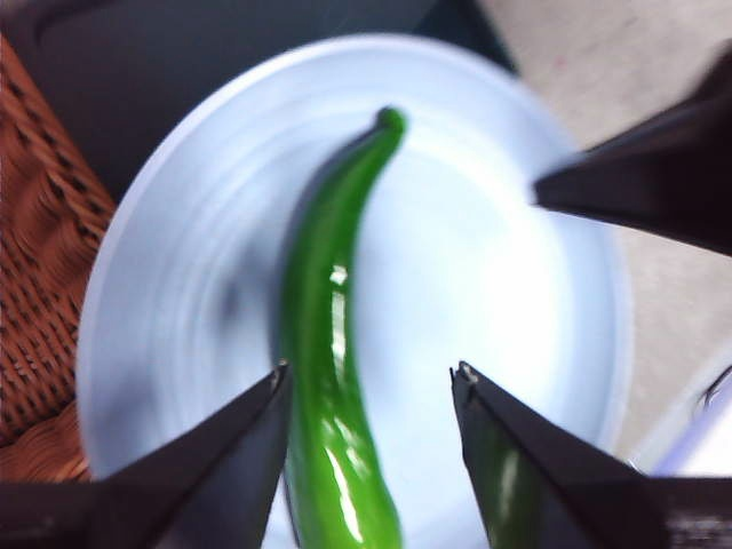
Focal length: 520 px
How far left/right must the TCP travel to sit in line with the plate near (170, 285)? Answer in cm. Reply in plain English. The horizontal offset in the image from the tool tip to the plate near (170, 285) is 7.1 centimeters left.
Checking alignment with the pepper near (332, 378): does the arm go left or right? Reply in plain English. With the gripper as reference, the pepper near (332, 378) sits to the left.
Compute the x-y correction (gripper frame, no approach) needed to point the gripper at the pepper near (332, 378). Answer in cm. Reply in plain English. To center the pepper near (332, 378) on the tool axis, the gripper moves 1.5 centimeters left and 2.8 centimeters down.
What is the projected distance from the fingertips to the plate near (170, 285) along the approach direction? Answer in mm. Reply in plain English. To be level with the plate near (170, 285), the gripper must still advance 55 millimeters.
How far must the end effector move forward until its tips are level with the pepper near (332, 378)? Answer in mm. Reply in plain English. The approach depth from the fingertips to the pepper near (332, 378) is about 46 millimeters.
